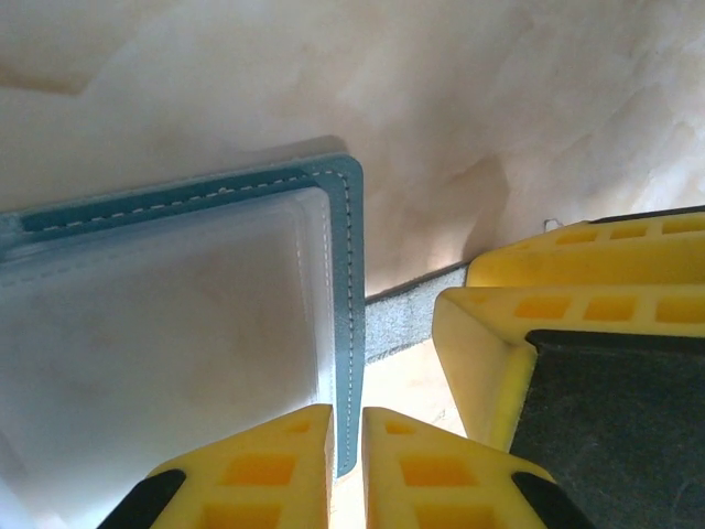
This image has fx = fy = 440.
* **the card holder near (221, 193) separation from fingertips:** 5.5 centimetres
